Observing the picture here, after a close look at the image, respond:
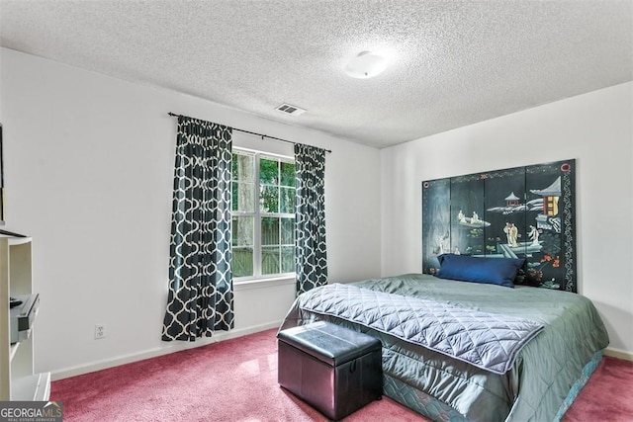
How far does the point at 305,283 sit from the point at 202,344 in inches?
51.9

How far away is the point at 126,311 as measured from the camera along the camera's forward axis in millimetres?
2756

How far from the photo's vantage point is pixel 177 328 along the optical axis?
2.95 metres

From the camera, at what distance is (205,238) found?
3133 mm

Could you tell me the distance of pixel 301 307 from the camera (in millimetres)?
2867

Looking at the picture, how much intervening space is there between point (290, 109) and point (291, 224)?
4.60ft

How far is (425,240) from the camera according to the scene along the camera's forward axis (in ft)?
14.3

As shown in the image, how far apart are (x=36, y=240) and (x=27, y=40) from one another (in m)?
1.40

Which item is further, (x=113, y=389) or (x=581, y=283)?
(x=581, y=283)

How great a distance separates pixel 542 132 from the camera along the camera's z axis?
3.36m

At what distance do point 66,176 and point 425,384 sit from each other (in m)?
2.96

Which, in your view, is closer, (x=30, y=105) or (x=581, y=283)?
(x=30, y=105)

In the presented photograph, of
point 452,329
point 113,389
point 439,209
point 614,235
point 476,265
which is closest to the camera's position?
point 452,329

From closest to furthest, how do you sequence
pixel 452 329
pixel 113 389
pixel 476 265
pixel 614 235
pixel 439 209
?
pixel 452 329
pixel 113 389
pixel 614 235
pixel 476 265
pixel 439 209

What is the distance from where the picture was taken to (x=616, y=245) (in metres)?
2.89

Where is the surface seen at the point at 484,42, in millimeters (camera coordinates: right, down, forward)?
(1155, -1158, 2221)

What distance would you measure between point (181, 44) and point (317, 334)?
2.22 m

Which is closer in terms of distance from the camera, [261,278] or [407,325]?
[407,325]

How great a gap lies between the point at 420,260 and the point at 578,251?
1.75 metres

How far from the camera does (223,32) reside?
2105mm

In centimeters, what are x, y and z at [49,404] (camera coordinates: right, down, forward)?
(-128, 93, 154)

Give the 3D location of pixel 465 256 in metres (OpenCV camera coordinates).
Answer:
(1.75, 0.54, 3.79)

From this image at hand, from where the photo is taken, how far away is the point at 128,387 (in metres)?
2.32
